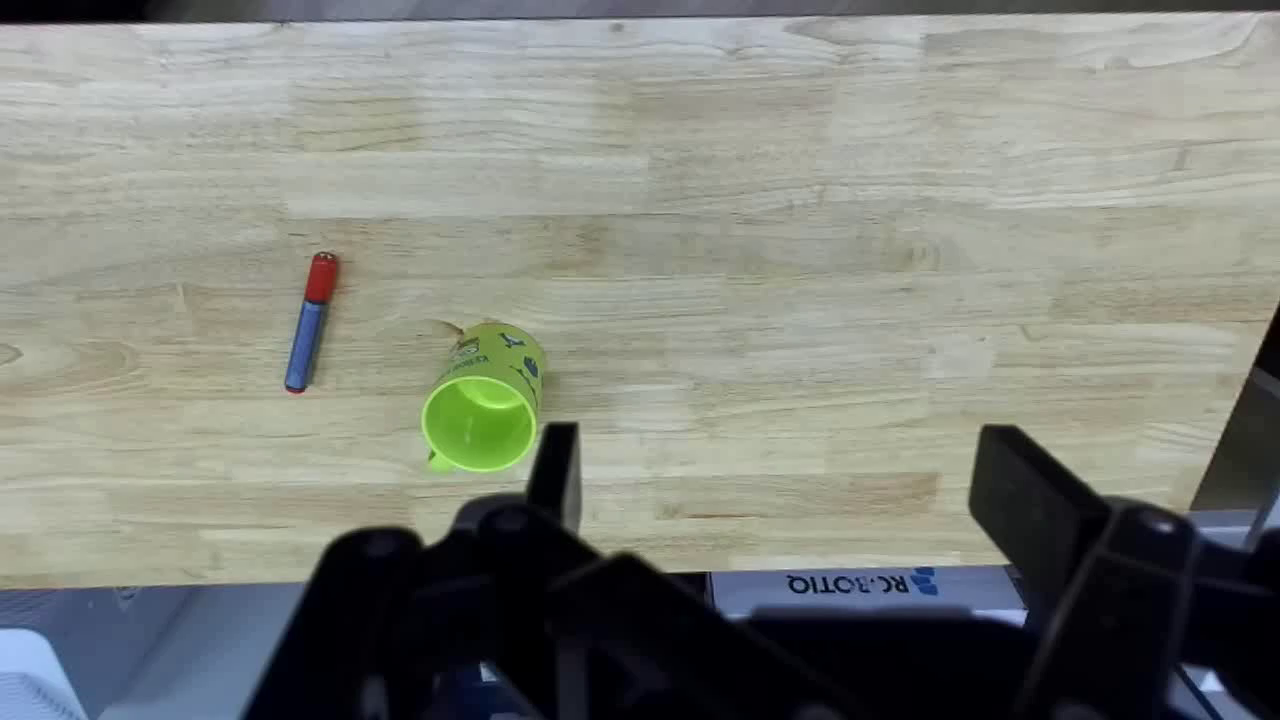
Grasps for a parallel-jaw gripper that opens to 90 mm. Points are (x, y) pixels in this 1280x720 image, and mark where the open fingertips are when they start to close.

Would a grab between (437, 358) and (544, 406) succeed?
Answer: Yes

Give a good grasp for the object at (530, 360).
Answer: [[429, 374], [544, 407]]

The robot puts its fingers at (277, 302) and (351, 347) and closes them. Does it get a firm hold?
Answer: Yes

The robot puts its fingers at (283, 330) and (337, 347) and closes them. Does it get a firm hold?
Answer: Yes

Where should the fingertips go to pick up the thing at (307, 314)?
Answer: [[290, 315], [337, 330]]

